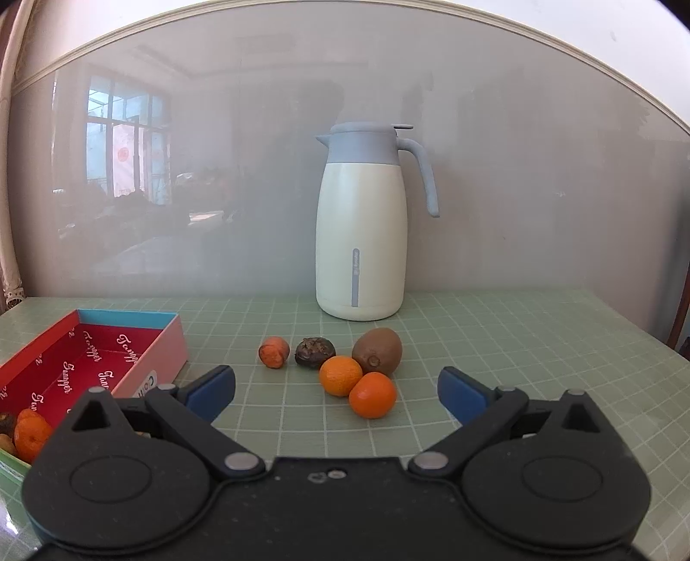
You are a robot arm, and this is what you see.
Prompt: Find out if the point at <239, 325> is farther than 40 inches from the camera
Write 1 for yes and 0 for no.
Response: 0

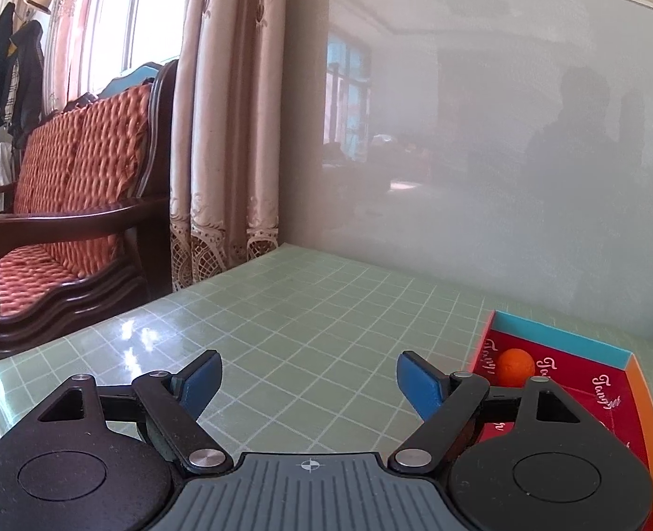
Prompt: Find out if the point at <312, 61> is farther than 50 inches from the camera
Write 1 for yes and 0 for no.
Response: 0

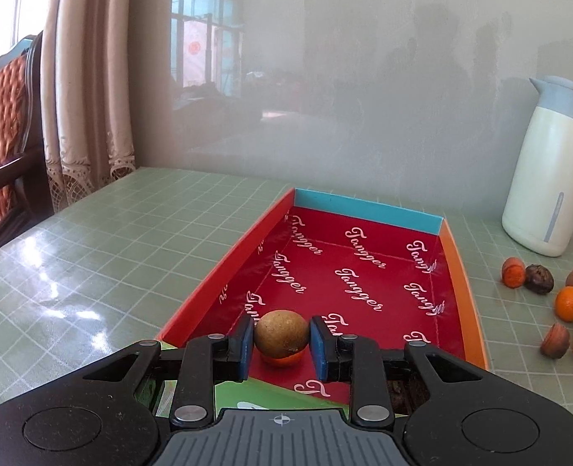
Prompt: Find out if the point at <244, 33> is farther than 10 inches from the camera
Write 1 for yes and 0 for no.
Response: 1

